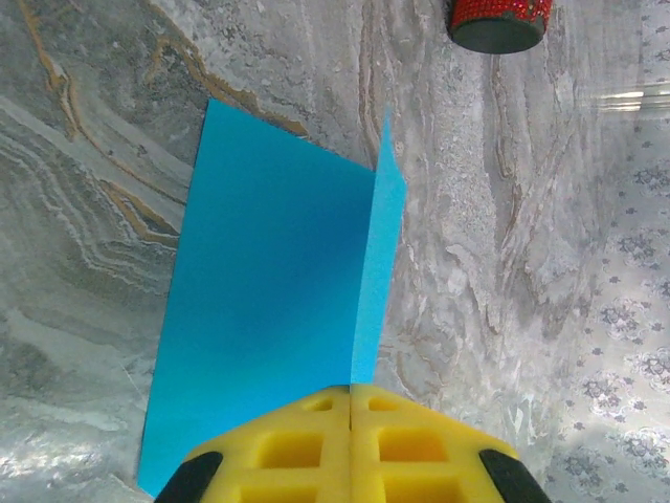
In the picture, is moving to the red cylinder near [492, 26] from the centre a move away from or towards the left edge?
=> away from
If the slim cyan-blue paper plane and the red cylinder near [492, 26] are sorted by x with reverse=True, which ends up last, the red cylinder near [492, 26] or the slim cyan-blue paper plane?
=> the slim cyan-blue paper plane
